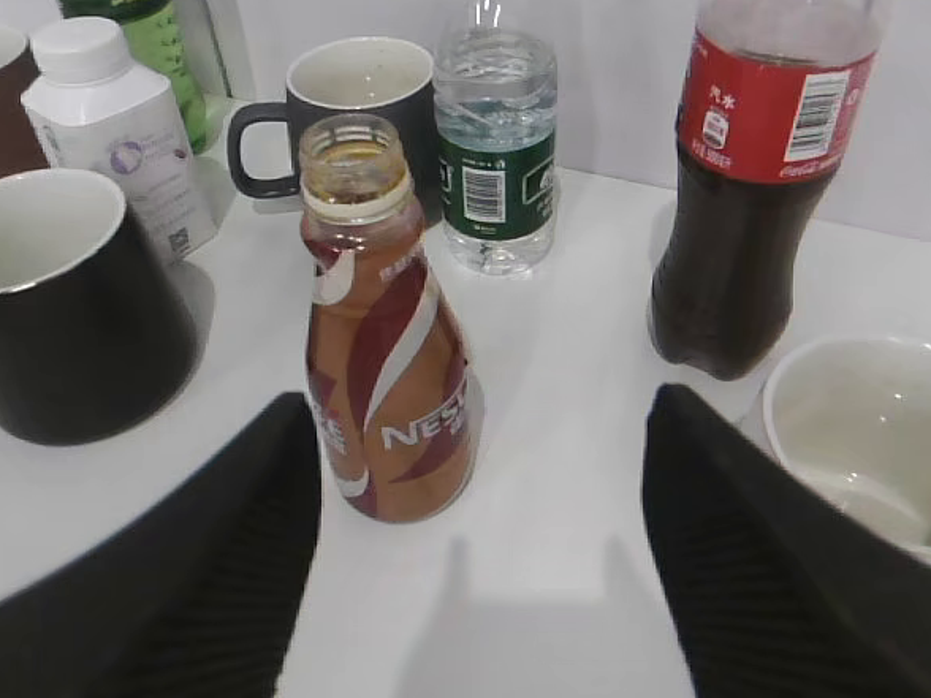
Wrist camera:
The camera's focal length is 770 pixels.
Question: In this wrist-cam shot, is the bottle located at (x=794, y=10) on the left or the right side of the fingers?
Answer: right

Question: Compute the distance along the gripper's forward axis from the finger tips to the bottle located at (x=794, y=10). Report lengths in inches. Number only.
Answer: 6.0

Question: Does the TCP fall short of the cup located at (x=89, y=342) after 14 inches along its heading? (yes/no)
Answer: no

Question: Quick one: lateral offset from the jaws to the cup located at (x=89, y=342) in inches? Number only. Positive means right.
Answer: -5.7

